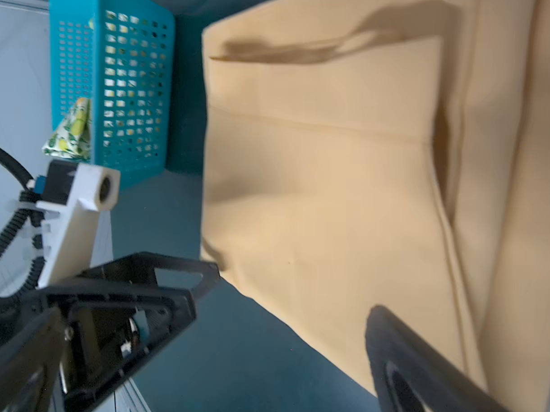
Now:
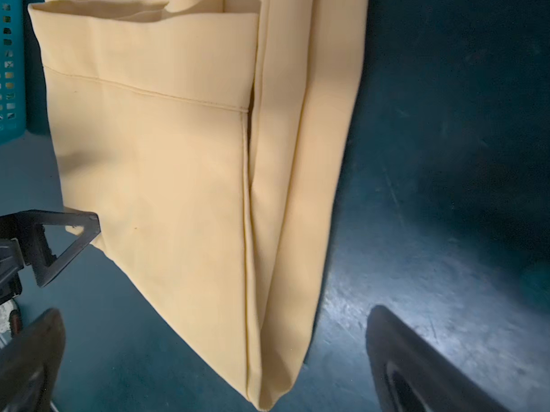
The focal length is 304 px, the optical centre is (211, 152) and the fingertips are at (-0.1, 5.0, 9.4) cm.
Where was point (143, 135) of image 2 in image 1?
[306, 167]
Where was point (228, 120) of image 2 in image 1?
[409, 149]
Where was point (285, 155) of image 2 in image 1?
[496, 189]
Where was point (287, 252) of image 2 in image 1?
[502, 304]
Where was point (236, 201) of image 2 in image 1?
[431, 236]
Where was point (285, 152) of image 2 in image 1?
[496, 186]
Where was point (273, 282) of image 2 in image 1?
[484, 335]
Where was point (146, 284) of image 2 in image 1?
[310, 323]
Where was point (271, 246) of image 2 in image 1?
[483, 292]
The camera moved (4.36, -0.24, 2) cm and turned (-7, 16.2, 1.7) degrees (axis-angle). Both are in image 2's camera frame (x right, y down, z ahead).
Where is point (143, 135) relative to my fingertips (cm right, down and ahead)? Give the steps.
Match in image 1: (306, 167)
Lens distortion: small
With the camera's turn undone = (306, 167) rotated by (7, -16.2, -1.7) degrees = (217, 128)
Parallax in x = 217 - 143 = 74 px
Pixels from centre = 217 - 211 = 6 px
Depth = (focal length * move right - pixels from centre * move ahead) / parallax = (304 * 4.36 - 6 * 2) / 74 = (1325.44 - 12) / 74 = 1313.44 / 74 = 17.7 cm
Right of the camera = (x - centre x) * depth / focal length = (143 - 211) * 17.7 / 304 = -4.0 cm
Down from the camera = (y - centre y) * depth / focal length = (135 - 152) * 17.7 / 304 = -1.0 cm
From the fingertips = (right, down, depth) - fingertips = (-4.0, -1.0, 17.7) - (-0.1, 5.0, 9.4) = (-3.9, -6.0, 8.3) cm
Would the fingertips close on that exact spot? no
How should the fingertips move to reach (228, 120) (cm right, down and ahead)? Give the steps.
Match in image 1: (409, 149)
Lens distortion: small
With the camera's turn undone = (409, 149) rotated by (7, -16.2, -1.7) degrees = (304, 110)
Parallax in x = 304 - 228 = 76 px
Pixels from centre = 304 - 211 = 93 px
Depth = (focal length * move right - pixels from centre * move ahead) / parallax = (304 * 4.36 - 93 * 2) / 76 = (1325.44 - 186) / 76 = 1139.44 / 76 = 15.0 cm
Right of the camera = (x - centre x) * depth / focal length = (228 - 211) * 15.0 / 304 = 0.8 cm
Down from the camera = (y - centre y) * depth / focal length = (120 - 152) * 15.0 / 304 = -1.6 cm
From the fingertips = (right, down, depth) - fingertips = (0.8, -1.6, 15.0) - (-0.1, 5.0, 9.4) = (0.9, -6.6, 5.6) cm
Would the fingertips close on that exact spot? no
